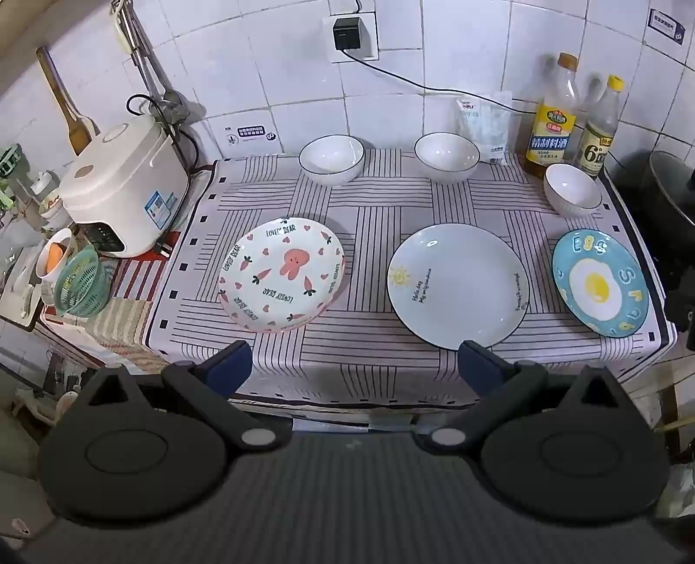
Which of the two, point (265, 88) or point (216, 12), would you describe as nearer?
point (216, 12)

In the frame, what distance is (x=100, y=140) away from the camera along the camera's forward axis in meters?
0.492

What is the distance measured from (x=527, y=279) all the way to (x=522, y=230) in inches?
4.92

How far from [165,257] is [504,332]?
2.004 feet

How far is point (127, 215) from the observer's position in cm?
47.8

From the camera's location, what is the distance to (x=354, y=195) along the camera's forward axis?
1.927 ft

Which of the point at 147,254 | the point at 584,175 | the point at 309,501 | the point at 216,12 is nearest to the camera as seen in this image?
the point at 309,501

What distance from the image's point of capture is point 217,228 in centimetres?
58.2

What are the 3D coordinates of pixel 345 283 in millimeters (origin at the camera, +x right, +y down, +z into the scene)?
(-8, 22, 491)

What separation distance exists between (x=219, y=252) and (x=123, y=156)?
0.260 m

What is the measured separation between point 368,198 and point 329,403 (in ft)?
1.336

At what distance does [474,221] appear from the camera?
52.3 cm

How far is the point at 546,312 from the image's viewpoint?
1.367 feet

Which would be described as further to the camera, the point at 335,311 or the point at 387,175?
the point at 387,175

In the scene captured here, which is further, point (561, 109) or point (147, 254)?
point (147, 254)

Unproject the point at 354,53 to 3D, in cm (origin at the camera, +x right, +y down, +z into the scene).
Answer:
(0.6, -38.2, 48.3)

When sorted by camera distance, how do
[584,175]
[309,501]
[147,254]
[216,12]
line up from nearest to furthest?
[309,501]
[216,12]
[584,175]
[147,254]

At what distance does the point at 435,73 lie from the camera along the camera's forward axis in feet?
1.646

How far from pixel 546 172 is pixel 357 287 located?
40.2cm

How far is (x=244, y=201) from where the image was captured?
61.4 cm

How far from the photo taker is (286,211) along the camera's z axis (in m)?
0.585

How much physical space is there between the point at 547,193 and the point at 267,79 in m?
0.571

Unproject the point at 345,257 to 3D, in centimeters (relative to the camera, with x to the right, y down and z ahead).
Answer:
(-0.9, -1.6, 48.1)
